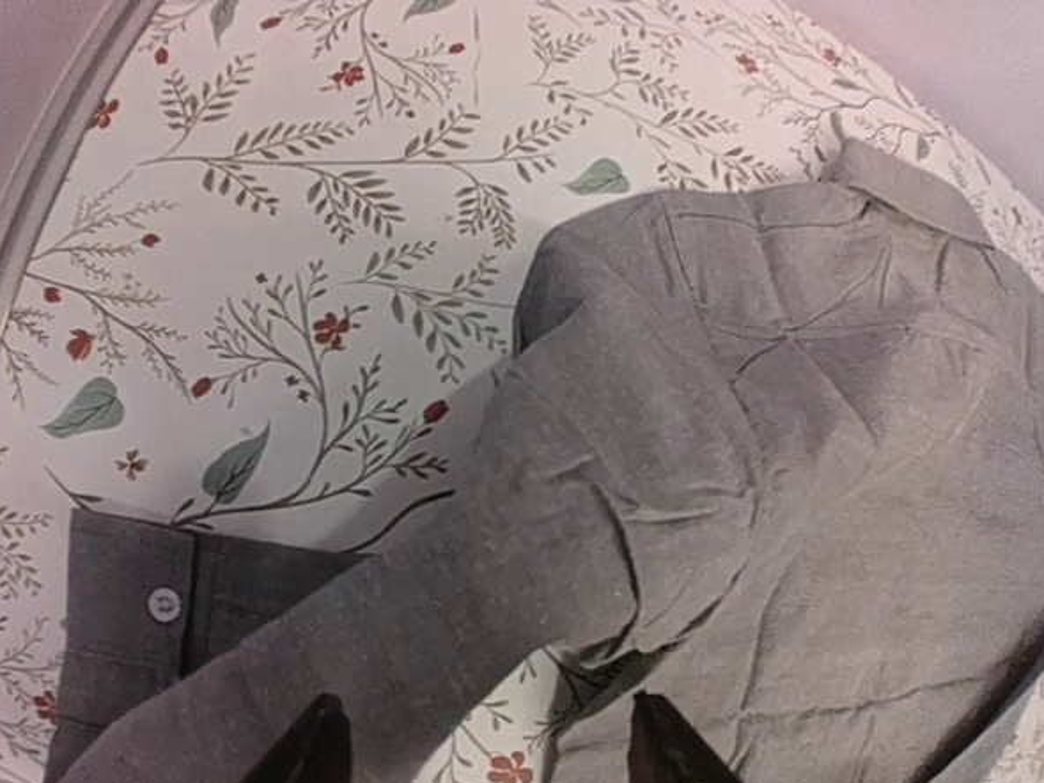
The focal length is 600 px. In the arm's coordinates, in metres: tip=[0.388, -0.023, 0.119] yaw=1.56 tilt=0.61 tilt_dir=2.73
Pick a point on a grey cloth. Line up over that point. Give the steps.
Grey cloth: pixel (764, 461)
Where the gripper would land: (421, 623)
Error right in the image ≈ 0.145 m
Error up in the image ≈ 0.048 m
Image right, in the arm's axes = (cos(yaw), sin(yaw)) = (cos(1.56), sin(1.56)) = (0.011, 1.000)
Image up, in the arm's axes = (-sin(yaw), cos(yaw)) = (-1.000, 0.011)
Move = error right × image right + error up × image up = 0.145 × (0.011, 1.000) + 0.048 × (-1.000, 0.011) = (-0.046, 0.146) m
New position = tip + move = (0.388, -0.023) + (-0.046, 0.146) = (0.342, 0.123) m
Distance to move = √((-0.046)² + 0.146²) = 0.153 m
Already lined up (within 0.02 m)? 0.153 ≥ 0.02, so no
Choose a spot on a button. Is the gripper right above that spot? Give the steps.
Button: pixel (165, 606)
Where the gripper would land: (421, 623)
Error right in the image ≈ -0.086 m
Error up in the image ≈ -0.004 m
Image right, in the arm's axes = (cos(yaw), sin(yaw)) = (cos(1.56), sin(1.56)) = (0.011, 1.000)
Image up, in the arm's axes = (-sin(yaw), cos(yaw)) = (-1.000, 0.011)
Move = error right × image right + error up × image up = -0.086 × (0.011, 1.000) + (-0.004) × (-1.000, 0.011) = (0.003, -0.086) m
New position = tip + move = (0.388, -0.023) + (0.003, -0.086) = (0.391, -0.109) m
Distance to move = √(0.003² + (-0.086)²) = 0.086 m
Lined up (within 0.02 m)? 0.086 ≥ 0.02, so no
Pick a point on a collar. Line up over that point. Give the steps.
Collar: pixel (917, 193)
Where the gripper would land: (421, 623)
Error right in the image ≈ 0.307 m
Error up in the image ≈ 0.211 m
Image right, in the arm's axes = (cos(yaw), sin(yaw)) = (cos(1.56), sin(1.56)) = (0.011, 1.000)
Image up, in the arm's axes = (-sin(yaw), cos(yaw)) = (-1.000, 0.011)
Move = error right × image right + error up × image up = 0.307 × (0.011, 1.000) + 0.211 × (-1.000, 0.011) = (-0.208, 0.309) m
New position = tip + move = (0.388, -0.023) + (-0.208, 0.309) = (0.180, 0.286) m
Distance to move = √((-0.208)² + 0.309²) = 0.372 m
Already lined up (within 0.02 m)? 0.372 ≥ 0.02, so no
